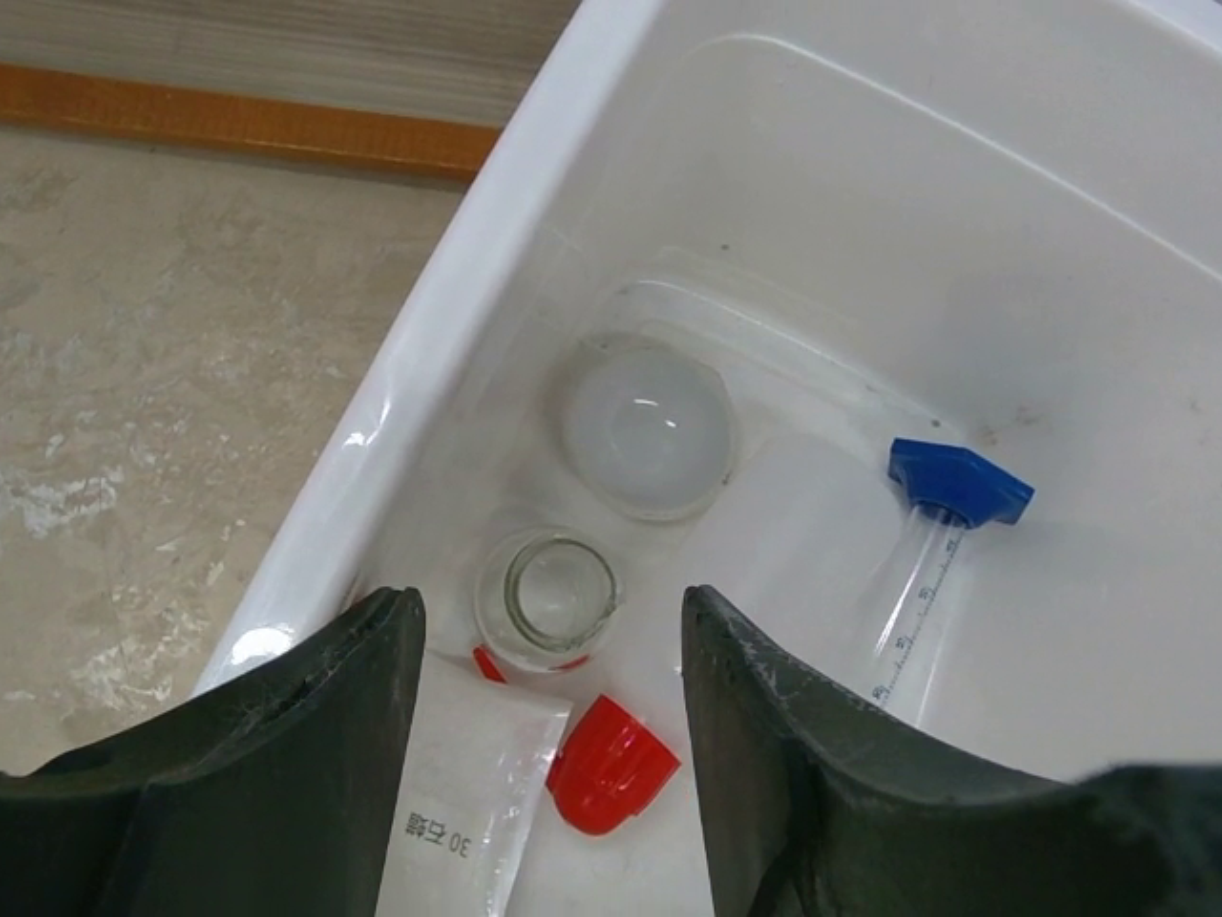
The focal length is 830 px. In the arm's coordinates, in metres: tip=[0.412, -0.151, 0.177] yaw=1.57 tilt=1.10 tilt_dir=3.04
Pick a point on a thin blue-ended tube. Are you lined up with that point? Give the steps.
Thin blue-ended tube: pixel (938, 537)
Going straight down, the gripper lands at: (490, 638)
Error right in the picture: about 0.166 m
Error up in the picture: about 0.038 m
Picture right, in the arm's axes = (cos(yaw), sin(yaw)) = (cos(1.57), sin(1.57)) = (0.001, 1.000)
Picture up, in the arm's axes = (-sin(yaw), cos(yaw)) = (-1.000, 0.001)
Move = error right * picture right + error up * picture up = 0.166 * (0.001, 1.000) + 0.038 * (-1.000, 0.001) = (-0.038, 0.166) m
Target = tip + move = (0.412, -0.151) + (-0.038, 0.166) = (0.374, 0.015) m
Distance to move = sqrt((-0.038)^2 + 0.166^2) = 0.170 m
Lined up (within 0.02 m)? 0.170 >= 0.02, so no
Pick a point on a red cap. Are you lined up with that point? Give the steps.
Red cap: pixel (610, 765)
Going straight down, the gripper lands at: (490, 638)
Error right in the picture: about 0.037 m
Error up in the picture: about -0.040 m
Picture right, in the arm's axes = (cos(yaw), sin(yaw)) = (cos(1.57), sin(1.57)) = (0.001, 1.000)
Picture up, in the arm's axes = (-sin(yaw), cos(yaw)) = (-1.000, 0.001)
Move = error right * picture right + error up * picture up = 0.037 * (0.001, 1.000) + (-0.040) * (-1.000, 0.001) = (0.040, 0.037) m
Target = tip + move = (0.412, -0.151) + (0.040, 0.037) = (0.452, -0.114) m
Distance to move = sqrt(0.040^2 + 0.037^2) = 0.054 m
Lined up (within 0.02 m)? 0.054 >= 0.02, so no
